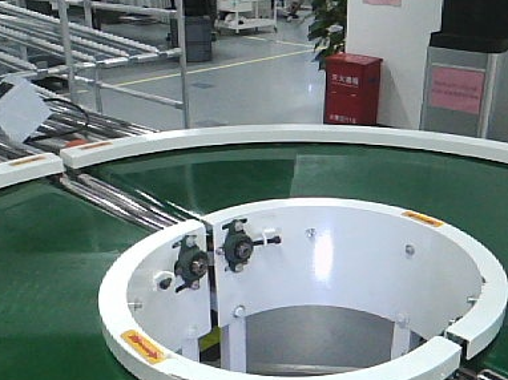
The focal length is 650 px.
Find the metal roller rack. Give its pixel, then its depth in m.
(64, 52), 2.438 m
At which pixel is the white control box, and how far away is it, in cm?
(15, 109), 191.1 cm
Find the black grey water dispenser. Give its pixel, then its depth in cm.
(479, 73), 327.4 cm
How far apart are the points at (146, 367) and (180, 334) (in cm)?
39.2
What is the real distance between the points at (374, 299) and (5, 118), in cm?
124.4
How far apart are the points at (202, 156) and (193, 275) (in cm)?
64.4
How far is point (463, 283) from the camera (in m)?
1.108
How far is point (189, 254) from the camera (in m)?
1.157
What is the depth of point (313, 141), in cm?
175.4
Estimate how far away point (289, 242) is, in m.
1.306
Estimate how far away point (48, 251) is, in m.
1.197
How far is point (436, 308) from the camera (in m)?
1.208
